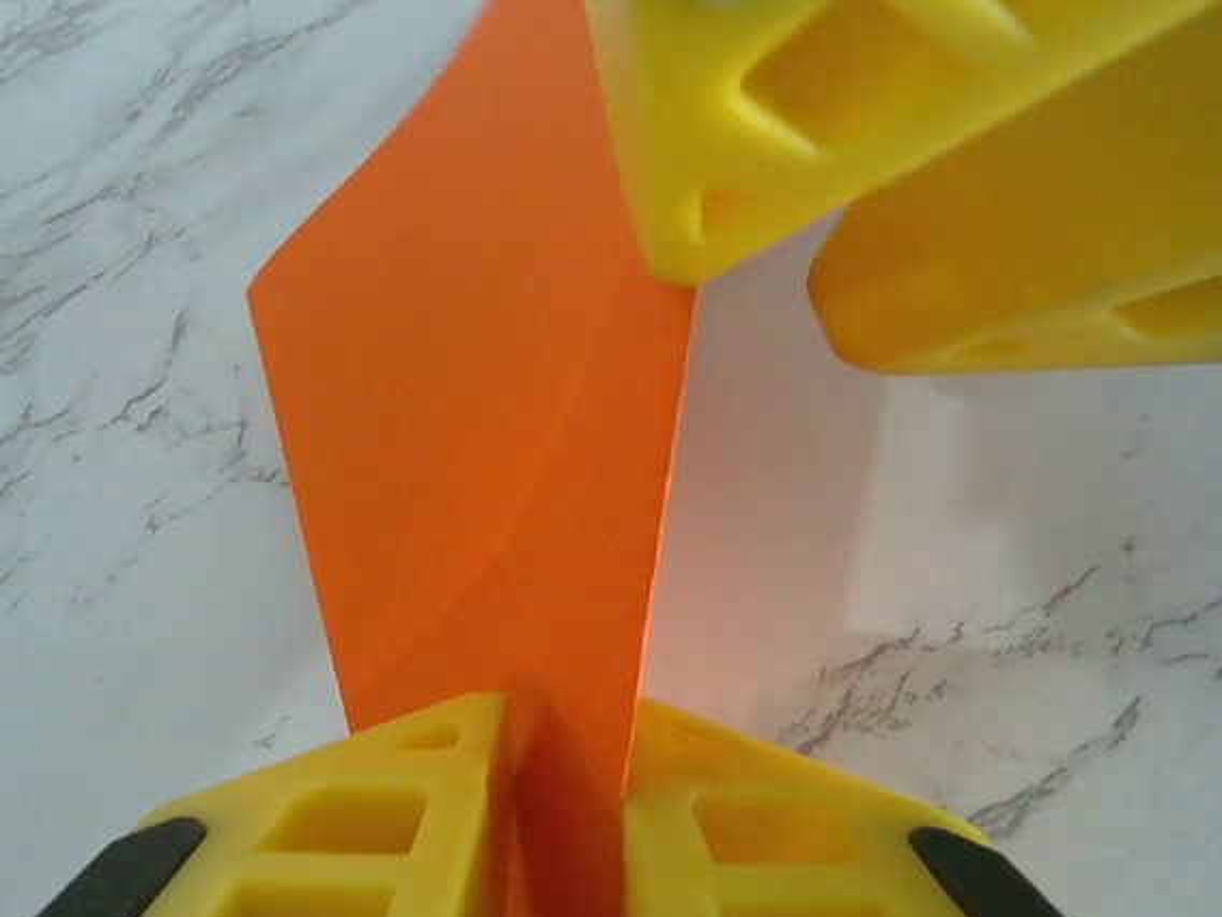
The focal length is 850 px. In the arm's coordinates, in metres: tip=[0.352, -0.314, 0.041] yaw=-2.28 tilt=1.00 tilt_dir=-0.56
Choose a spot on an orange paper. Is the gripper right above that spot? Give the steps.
Orange paper: pixel (472, 341)
Spot straight below the gripper: (556, 741)
Offset right in the image ≈ -0.015 m
Offset up in the image ≈ 0.062 m
Image right, in the arm's axes = (cos(yaw), sin(yaw)) = (cos(-2.28), sin(-2.28)) = (-0.651, -0.759)
Image up, in the arm's axes = (-sin(yaw), cos(yaw)) = (0.759, -0.651)
Move = offset right * image right + offset up * image up = -0.015 * (-0.651, -0.759) + 0.062 * (0.759, -0.651) = (0.057, -0.029) m
New position = tip + move = (0.352, -0.314) + (0.057, -0.029) = (0.409, -0.343) m
Length of the move = sqrt(0.057^2 + (-0.029)^2) = 0.064 m
Lined up (within 0.02 m)? 0.064 >= 0.02, so no
